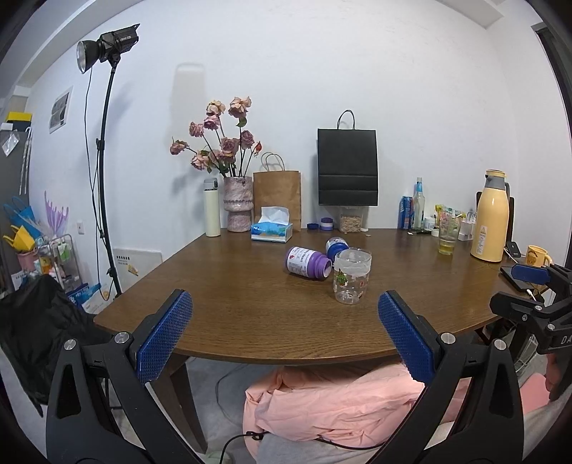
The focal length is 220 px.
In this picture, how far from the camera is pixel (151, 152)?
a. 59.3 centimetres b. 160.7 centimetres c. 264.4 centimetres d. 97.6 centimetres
d

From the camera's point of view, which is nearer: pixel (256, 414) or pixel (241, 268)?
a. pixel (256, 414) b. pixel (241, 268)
a

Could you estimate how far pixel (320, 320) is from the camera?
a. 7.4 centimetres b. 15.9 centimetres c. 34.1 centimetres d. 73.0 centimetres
c

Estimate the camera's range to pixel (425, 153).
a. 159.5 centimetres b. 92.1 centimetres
b

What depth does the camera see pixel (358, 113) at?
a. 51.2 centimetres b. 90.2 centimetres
b

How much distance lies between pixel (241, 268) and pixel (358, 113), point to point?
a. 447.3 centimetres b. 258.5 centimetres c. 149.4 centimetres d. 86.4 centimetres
d

